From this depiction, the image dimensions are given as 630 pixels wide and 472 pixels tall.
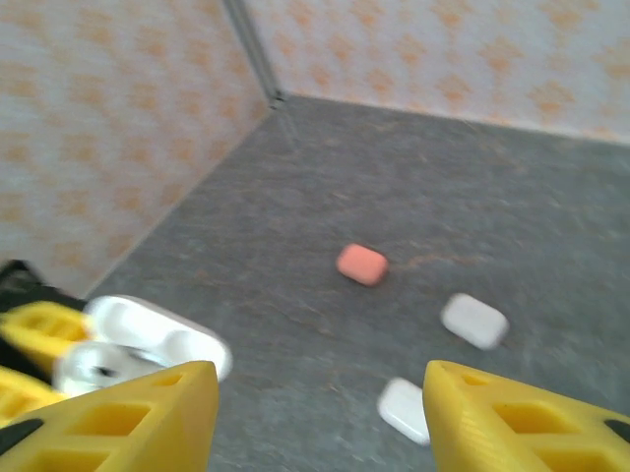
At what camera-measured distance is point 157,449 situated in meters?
0.061

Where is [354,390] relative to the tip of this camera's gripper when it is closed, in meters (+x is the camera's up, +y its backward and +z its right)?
(-0.133, -0.315, 0.038)

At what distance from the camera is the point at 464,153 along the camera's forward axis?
22.62 inches

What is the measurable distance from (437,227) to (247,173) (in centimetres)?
36.8

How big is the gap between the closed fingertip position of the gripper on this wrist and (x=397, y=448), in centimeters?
32.7

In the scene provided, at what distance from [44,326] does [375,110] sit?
64.4 cm

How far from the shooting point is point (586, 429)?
6.1 cm

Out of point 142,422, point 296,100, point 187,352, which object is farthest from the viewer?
point 296,100

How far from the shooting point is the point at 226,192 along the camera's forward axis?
2.281ft

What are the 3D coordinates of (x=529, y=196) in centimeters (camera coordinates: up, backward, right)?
(4.7, -49.4, 27.1)

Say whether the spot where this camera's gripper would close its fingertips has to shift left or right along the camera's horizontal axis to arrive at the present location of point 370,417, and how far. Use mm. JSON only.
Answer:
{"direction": "right", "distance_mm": 52}

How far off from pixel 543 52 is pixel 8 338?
61.7 centimetres

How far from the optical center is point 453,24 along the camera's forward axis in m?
0.546

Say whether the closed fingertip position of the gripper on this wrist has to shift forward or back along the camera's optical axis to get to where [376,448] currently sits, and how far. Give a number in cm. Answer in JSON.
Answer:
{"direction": "forward", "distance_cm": 27.4}

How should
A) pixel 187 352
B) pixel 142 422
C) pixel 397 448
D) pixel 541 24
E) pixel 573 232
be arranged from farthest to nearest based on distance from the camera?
pixel 541 24 → pixel 573 232 → pixel 397 448 → pixel 187 352 → pixel 142 422

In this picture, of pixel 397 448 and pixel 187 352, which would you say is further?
pixel 397 448

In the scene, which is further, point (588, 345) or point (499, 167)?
point (499, 167)

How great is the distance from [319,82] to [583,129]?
484 millimetres

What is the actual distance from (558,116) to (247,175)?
505 mm

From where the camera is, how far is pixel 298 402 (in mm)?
418

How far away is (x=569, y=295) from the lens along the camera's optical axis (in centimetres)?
40.2

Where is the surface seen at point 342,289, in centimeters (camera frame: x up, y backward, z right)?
(-7.3, -49.2, 2.9)

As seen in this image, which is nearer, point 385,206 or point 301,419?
point 301,419

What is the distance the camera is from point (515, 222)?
47.5cm

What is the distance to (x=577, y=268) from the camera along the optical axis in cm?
41.7

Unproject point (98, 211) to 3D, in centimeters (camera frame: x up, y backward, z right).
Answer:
(3.8, -69.3, -39.9)

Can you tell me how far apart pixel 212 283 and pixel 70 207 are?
306mm
